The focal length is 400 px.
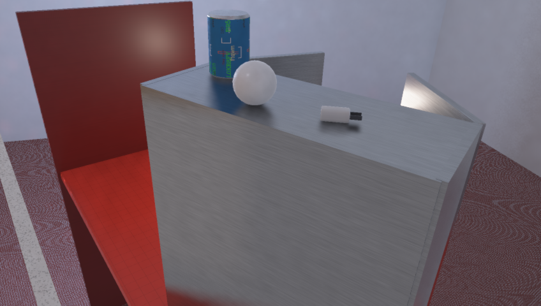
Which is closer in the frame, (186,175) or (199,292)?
(186,175)

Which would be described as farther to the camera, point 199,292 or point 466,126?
point 199,292

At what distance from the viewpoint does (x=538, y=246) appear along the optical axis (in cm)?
236.8

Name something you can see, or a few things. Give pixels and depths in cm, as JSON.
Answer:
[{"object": "can", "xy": [228, 41], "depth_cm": 69.0}, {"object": "plug", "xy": [339, 115], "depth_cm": 56.4}, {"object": "ball", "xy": [254, 83], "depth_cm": 57.8}]

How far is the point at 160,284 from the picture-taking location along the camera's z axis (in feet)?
3.352

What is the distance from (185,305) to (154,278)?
182 millimetres

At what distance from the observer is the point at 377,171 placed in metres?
0.482

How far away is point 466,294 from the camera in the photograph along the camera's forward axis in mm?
2028

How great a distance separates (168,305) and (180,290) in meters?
0.102

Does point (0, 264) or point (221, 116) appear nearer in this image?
point (221, 116)

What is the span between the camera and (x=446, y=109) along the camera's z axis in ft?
2.187

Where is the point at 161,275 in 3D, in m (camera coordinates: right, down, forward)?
(-0.282, 0.317, 1.048)

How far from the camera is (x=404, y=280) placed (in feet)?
1.704

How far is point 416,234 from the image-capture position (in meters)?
0.483

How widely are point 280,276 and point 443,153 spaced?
1.065 feet

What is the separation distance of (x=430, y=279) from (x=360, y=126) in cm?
27.9

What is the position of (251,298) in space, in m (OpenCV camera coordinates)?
(-0.034, 0.263, 0.732)

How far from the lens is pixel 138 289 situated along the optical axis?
100.3 cm
